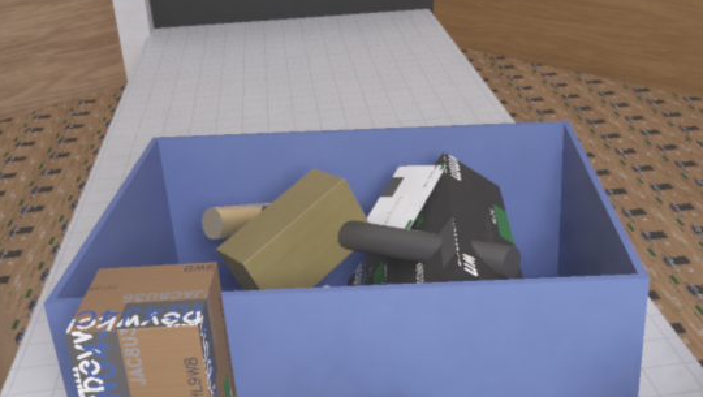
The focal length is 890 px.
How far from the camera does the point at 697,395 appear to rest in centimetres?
72.8

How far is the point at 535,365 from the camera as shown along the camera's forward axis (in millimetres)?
612

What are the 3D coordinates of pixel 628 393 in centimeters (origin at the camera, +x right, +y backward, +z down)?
(19.6, -62.0, 13.8)

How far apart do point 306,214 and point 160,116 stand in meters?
0.790

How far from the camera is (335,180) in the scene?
28.90 inches

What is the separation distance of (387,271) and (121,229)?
22.2 centimetres

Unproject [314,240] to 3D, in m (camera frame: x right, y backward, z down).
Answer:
(-0.030, -0.726, 0.034)

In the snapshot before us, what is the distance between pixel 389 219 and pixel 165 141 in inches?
9.72

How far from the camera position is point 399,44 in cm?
174.8

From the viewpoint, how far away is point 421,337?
0.606 m

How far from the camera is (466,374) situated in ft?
2.025

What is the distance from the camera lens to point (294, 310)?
60.0 centimetres

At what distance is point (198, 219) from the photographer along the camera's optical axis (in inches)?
35.63
